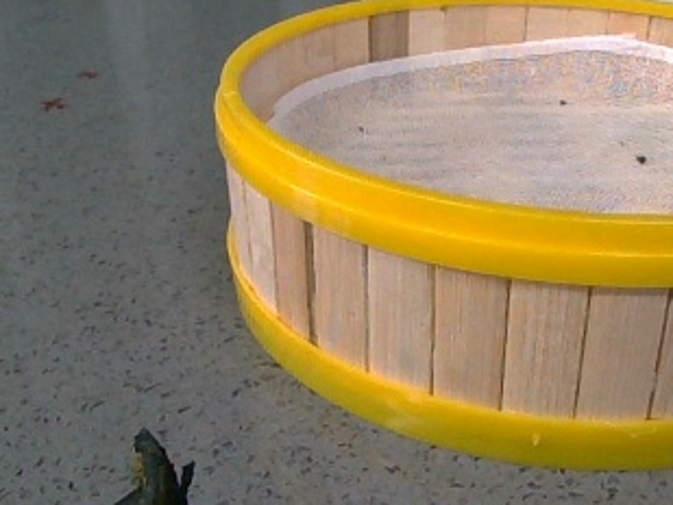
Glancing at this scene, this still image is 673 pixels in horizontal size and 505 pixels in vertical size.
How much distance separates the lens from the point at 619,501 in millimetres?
192

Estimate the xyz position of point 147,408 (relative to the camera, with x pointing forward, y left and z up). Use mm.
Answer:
(232, 48, -41)

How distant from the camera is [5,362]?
253mm

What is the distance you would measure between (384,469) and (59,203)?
0.191m

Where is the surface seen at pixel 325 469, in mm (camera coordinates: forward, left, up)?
(208, 2, -52)

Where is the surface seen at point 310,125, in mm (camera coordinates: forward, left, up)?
(313, 8, 44)

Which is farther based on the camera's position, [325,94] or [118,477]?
[325,94]

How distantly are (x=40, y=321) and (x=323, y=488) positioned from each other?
113 millimetres

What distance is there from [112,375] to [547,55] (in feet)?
0.736

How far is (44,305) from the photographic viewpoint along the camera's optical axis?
278 mm

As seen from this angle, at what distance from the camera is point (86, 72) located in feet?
1.600

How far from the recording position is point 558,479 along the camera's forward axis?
20.0cm

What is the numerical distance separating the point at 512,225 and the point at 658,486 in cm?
7.5

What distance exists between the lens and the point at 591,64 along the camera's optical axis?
361mm

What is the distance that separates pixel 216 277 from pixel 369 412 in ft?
0.292

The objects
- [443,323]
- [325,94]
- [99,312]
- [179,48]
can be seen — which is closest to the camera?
[443,323]

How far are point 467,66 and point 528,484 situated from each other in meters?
0.211

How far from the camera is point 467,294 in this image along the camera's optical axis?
7.46 inches

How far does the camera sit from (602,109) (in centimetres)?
34.6

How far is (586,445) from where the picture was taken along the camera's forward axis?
0.197 metres

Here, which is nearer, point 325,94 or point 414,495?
point 414,495

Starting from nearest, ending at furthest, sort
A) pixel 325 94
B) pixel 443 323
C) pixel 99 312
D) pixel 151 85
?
pixel 443 323, pixel 99 312, pixel 325 94, pixel 151 85

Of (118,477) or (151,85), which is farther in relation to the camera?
(151,85)
